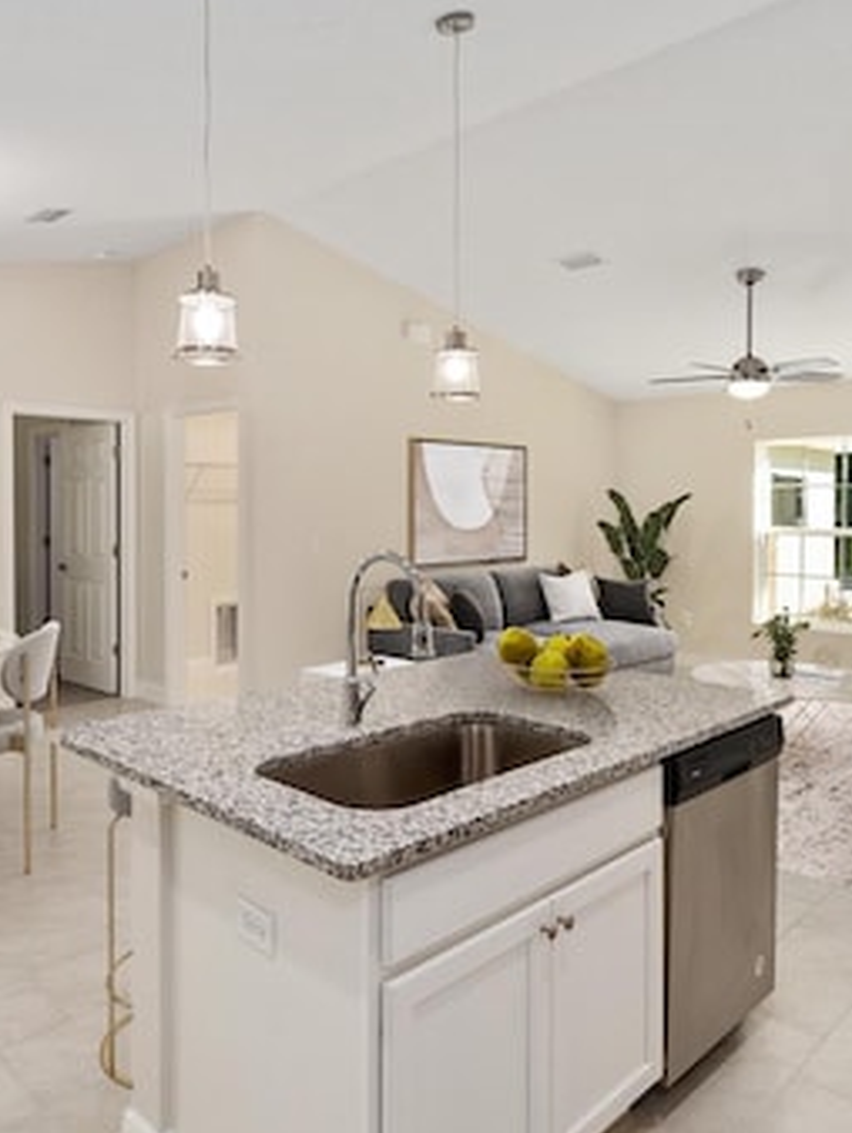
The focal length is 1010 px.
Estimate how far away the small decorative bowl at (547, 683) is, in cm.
256.1
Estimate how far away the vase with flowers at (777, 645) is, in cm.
527.3
